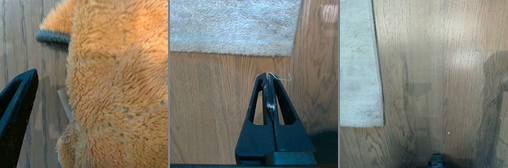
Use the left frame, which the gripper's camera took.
Which is closer to the camera if you compare point (x=50, y=45) and point (x=100, y=12)?

Point (x=100, y=12).

Point (x=5, y=103) or point (x=63, y=9), which one's closer?

Point (x=5, y=103).

depth from camera for point (x=66, y=117)
Report lengths in centimetres. Round it.

16 cm.

What's the camera's distance to point (x=23, y=16)? Report lengths in centimetres. Round it.

15 cm.

Straight-line distance, point (x=5, y=103) to point (x=23, y=16)? Report lengths in centimetres. Round it.

7 cm.

How far back from the lens is point (x=61, y=5)? Report lengths in centimetres. Round it.

14 cm.

Can you estimate how far point (x=66, y=117) is from point (x=50, y=45)? Report lengths in centimetres. Round it.

5 cm.

What is the distance between point (x=100, y=12) and point (x=61, y=5), measured point to point? Report lengths in centimetres. Round it.

4 cm.

